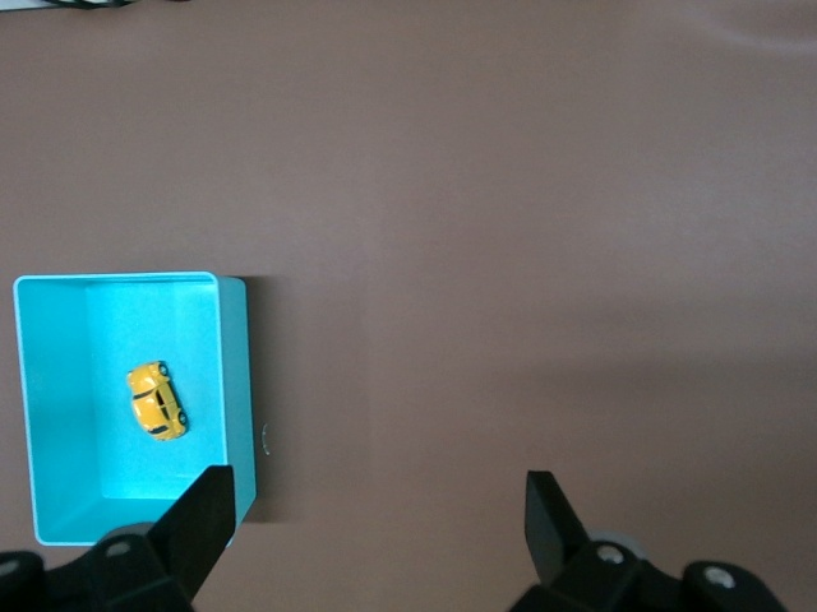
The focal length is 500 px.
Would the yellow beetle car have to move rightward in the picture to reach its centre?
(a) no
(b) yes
(b)
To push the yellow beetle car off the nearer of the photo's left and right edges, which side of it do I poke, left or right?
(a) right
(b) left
(a)
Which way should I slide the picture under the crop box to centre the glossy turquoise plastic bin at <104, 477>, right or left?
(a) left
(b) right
(b)
